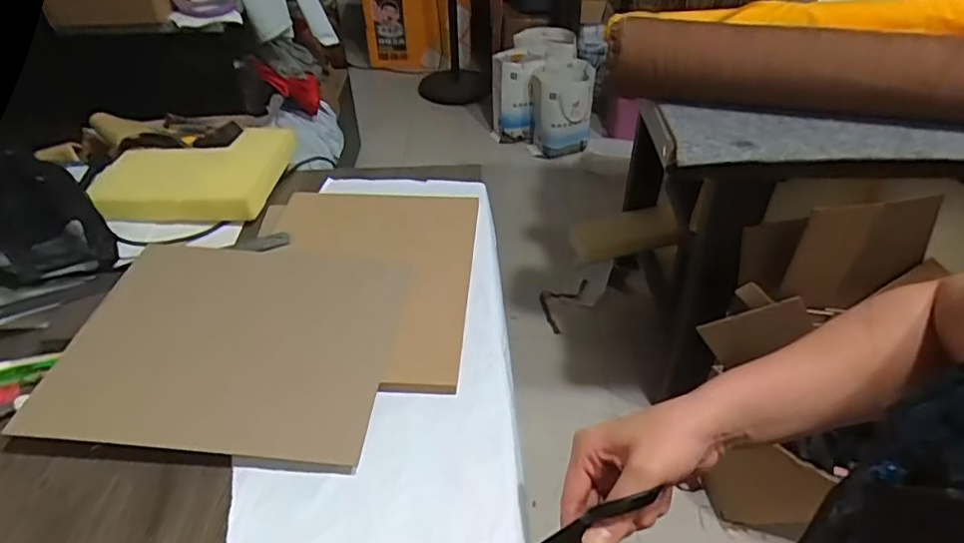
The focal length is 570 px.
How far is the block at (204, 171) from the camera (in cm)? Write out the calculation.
Endpoints: (86, 192), (294, 152)
True size ~ 27.6 cm
Size in pixels = sqrt((294 - 86)**2 + (192 - 152)**2) = 212 px
Distance = focal length * true size / size in pixels = 570 * 27.6 / 212 = 74.2 cm
